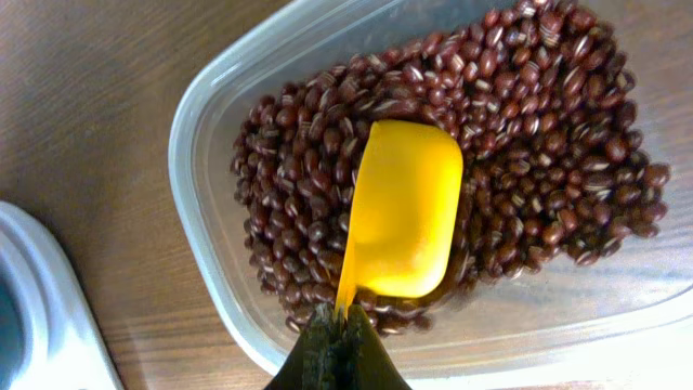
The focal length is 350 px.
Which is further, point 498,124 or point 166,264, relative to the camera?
point 166,264

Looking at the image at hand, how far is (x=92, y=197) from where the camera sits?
252 mm

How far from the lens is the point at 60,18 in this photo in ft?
0.768

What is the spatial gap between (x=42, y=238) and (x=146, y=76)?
15.1 cm

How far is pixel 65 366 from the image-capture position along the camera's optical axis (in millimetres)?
259

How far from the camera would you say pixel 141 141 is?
0.226 meters

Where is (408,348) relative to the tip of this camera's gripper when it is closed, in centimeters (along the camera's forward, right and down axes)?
(8.9, 3.5, 4.6)

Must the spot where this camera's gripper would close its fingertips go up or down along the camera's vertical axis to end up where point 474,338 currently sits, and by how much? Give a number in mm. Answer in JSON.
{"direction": "down", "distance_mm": 36}

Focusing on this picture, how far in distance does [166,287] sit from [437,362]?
7.16 inches

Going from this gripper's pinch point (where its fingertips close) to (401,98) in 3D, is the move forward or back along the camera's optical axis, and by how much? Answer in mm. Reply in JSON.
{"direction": "forward", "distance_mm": 28}

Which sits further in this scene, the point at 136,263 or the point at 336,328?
the point at 136,263

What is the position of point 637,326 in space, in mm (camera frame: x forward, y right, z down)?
(146, 123, 56)

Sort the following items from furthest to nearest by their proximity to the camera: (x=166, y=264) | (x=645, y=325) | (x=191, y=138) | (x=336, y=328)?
(x=166, y=264), (x=645, y=325), (x=191, y=138), (x=336, y=328)

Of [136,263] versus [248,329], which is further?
[136,263]

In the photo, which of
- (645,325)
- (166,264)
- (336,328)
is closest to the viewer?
(336,328)

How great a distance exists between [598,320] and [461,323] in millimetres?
57

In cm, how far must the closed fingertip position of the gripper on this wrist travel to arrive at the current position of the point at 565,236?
8.4

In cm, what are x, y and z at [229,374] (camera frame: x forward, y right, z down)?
(23.3, -7.6, 12.0)

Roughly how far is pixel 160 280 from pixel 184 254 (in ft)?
0.106

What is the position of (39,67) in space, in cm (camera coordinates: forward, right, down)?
(24.9, -21.7, -9.0)

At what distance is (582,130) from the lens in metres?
0.119

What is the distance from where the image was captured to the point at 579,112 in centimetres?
12.0

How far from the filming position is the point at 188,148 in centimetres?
11.9

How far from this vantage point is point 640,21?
0.425 feet

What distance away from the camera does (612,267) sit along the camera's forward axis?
5.74 inches

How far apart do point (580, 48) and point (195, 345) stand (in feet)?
0.872

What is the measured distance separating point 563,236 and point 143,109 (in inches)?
9.32
